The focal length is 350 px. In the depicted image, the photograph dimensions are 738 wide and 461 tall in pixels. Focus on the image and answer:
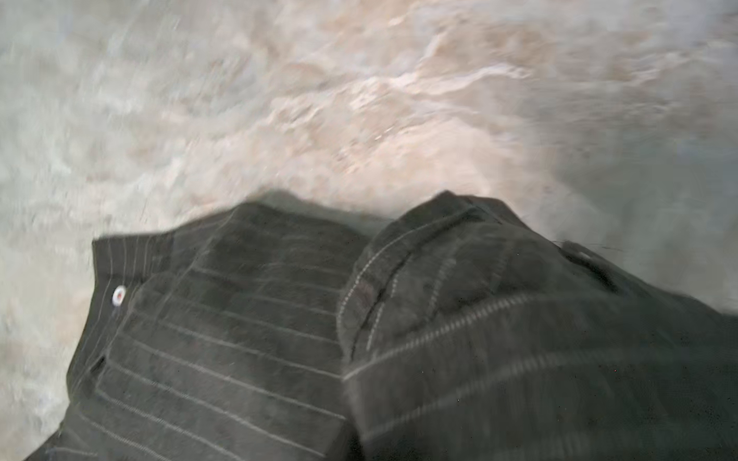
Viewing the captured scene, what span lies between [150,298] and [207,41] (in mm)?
177

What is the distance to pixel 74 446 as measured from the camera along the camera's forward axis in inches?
7.81

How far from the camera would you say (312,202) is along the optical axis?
0.25 metres

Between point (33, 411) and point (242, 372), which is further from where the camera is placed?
point (33, 411)

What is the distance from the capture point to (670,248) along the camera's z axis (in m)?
0.19

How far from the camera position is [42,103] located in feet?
1.02

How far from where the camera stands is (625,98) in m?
0.20

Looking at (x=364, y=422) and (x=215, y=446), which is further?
(x=215, y=446)

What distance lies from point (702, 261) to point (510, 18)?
184 mm

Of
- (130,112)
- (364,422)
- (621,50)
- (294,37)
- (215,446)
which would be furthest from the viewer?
(130,112)

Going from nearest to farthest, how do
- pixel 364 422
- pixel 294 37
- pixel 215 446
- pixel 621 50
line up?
1. pixel 364 422
2. pixel 215 446
3. pixel 621 50
4. pixel 294 37

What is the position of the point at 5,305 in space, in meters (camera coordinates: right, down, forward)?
(-0.271, 0.053, 0.308)

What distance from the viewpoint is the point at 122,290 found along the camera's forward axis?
27.4 centimetres

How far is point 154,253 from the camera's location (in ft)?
0.88

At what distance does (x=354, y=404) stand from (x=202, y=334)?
0.12 metres

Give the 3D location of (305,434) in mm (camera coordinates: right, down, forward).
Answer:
(-25, 78, 150)

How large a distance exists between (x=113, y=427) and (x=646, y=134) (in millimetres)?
324

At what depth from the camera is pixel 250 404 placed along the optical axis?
0.536ft

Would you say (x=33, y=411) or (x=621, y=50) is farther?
(x=33, y=411)

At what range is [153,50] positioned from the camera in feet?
0.94

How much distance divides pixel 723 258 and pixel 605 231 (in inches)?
2.61

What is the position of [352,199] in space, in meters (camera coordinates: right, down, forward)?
(-0.009, -0.020, 0.240)

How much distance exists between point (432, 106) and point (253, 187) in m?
0.13
